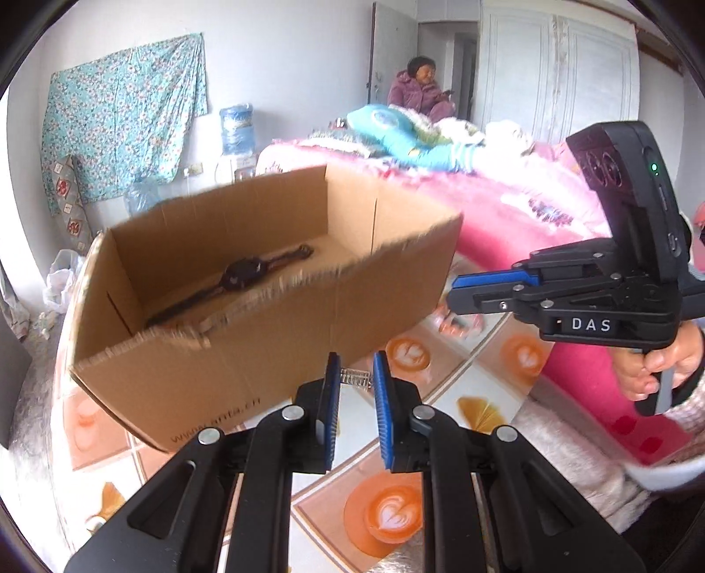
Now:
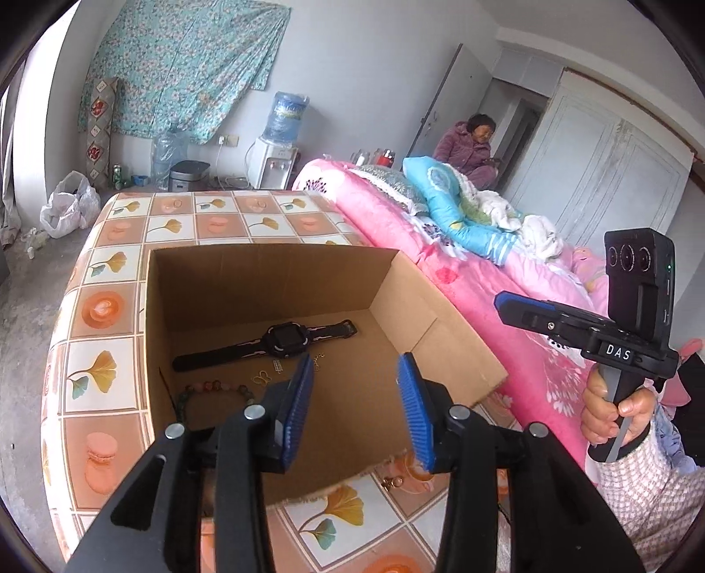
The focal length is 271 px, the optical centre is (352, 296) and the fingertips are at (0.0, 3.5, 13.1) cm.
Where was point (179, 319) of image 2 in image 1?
[146, 284]
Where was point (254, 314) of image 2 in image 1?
[214, 265]
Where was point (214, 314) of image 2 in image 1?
[175, 271]
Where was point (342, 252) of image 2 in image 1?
[272, 181]
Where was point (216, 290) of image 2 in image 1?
[169, 247]
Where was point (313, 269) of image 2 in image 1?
[249, 204]
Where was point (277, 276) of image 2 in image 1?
[216, 218]
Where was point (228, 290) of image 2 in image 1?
[179, 244]
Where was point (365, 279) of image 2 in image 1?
[308, 203]
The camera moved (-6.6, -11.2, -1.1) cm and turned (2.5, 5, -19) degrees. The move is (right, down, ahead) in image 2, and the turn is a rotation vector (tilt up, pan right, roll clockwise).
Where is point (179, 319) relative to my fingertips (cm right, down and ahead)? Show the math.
In image 1: (146, 284)
Lens distortion: too large to triangulate
Estimated depth ≈ 25.2 cm
Right of the camera ≈ -18.9 cm
Down from the camera ≈ 2.4 cm
From the fingertips = (right, down, depth) - fingertips = (-18.9, 2.4, 25.2) - (0.0, 3.5, 13.1) = (-18.9, -1.1, 12.1) cm
If I closed now, would that point be between the fingertips? no
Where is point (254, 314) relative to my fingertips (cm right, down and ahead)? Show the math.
In image 1: (214, 265)
Lens distortion: too large to triangulate
Estimated depth ≈ 30.8 cm
Right of the camera ≈ -11.7 cm
Down from the camera ≈ 2.1 cm
From the fingertips = (right, down, depth) - fingertips = (-11.7, 2.1, 30.8) - (0.0, 3.5, 13.1) = (-11.7, -1.4, 17.7) cm
If I closed now, would that point be between the fingertips? no
